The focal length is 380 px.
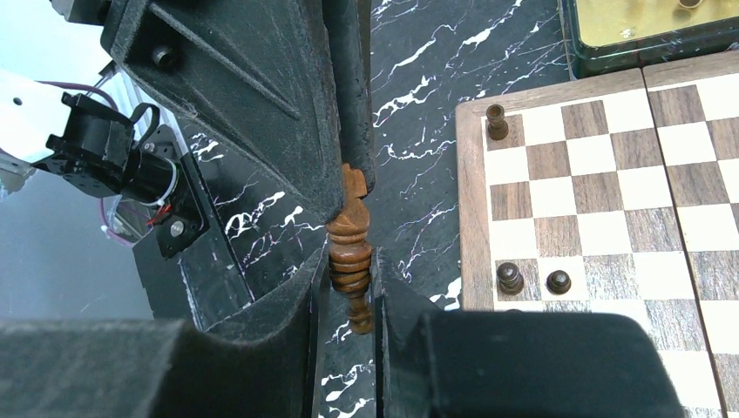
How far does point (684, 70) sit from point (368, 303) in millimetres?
302

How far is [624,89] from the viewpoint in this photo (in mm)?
287

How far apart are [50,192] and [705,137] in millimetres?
814

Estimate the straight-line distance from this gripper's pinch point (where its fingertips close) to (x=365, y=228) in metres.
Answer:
0.022

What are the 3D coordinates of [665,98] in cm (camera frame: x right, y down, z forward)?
(21.7, -8.4, 27.4)

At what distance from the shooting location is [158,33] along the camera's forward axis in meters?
0.108

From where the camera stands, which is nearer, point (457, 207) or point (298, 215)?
point (457, 207)

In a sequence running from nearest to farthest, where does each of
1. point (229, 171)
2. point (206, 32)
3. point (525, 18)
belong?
1. point (206, 32)
2. point (525, 18)
3. point (229, 171)

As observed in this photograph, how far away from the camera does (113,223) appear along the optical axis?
1.671 ft

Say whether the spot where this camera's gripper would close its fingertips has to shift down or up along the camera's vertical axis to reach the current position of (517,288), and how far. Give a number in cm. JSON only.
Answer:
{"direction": "down", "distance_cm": 3.5}

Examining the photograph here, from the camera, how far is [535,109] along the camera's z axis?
0.310 metres

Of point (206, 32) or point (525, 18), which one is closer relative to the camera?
point (206, 32)

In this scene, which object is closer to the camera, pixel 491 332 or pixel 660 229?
pixel 491 332

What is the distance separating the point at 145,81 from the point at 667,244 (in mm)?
301

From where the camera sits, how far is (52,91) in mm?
346

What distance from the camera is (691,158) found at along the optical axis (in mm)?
256

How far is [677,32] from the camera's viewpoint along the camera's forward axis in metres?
0.259

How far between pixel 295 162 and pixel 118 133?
0.366 metres

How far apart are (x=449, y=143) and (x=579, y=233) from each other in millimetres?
142

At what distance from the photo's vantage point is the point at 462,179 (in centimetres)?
31.5

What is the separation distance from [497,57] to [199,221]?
1.218ft

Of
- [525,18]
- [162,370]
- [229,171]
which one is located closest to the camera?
[162,370]

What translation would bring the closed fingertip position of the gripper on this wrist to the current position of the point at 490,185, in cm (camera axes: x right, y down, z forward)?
(10.5, -3.9, 15.5)

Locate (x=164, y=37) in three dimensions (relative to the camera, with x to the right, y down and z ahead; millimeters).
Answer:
(-61, -52, 110)

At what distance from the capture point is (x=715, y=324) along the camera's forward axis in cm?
22.4

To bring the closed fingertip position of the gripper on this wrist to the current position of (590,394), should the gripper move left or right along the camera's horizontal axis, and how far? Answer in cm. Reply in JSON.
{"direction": "right", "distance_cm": 2.5}

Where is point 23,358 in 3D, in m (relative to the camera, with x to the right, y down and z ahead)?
(-0.029, 0.012, 0.031)
